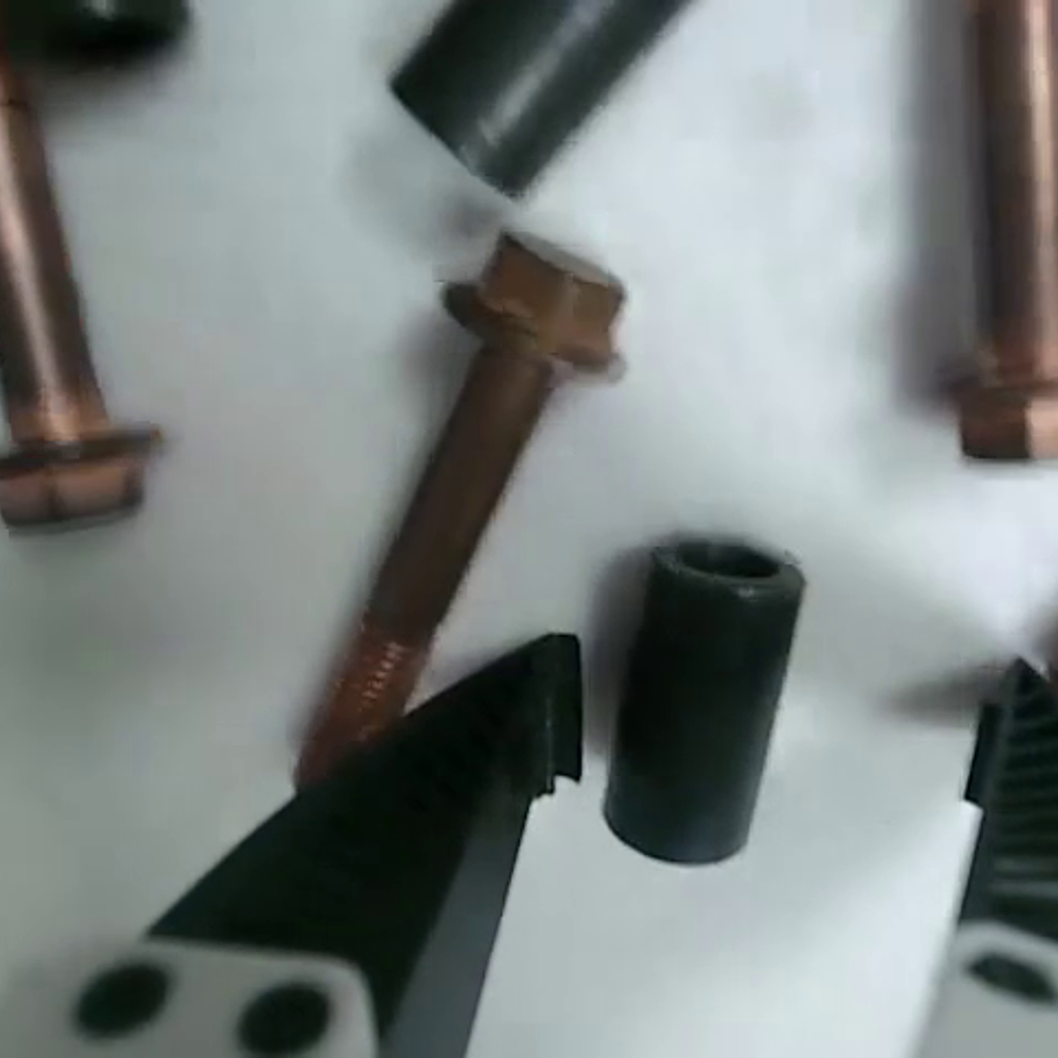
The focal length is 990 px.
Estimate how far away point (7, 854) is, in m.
0.134
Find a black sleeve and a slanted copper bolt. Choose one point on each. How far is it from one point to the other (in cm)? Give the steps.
Black sleeve: at (702, 697), depth ≈ 10.7 cm
Slanted copper bolt: at (455, 497), depth ≈ 10.9 cm
Difference in the image plane ≈ 3.4 cm
Depth difference = 10.9 − 10.7 = 0.2 cm
Straight-line distance = √(difference in the image plane² + depth difference²) = √(3.4² + 0.2²) = 3.4 cm
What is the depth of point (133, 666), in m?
0.124
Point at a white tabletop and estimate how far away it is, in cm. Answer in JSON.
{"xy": [832, 397], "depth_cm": 11.1}
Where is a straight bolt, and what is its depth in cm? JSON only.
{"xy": [1028, 221], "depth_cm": 9.7}
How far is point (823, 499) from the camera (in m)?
0.114
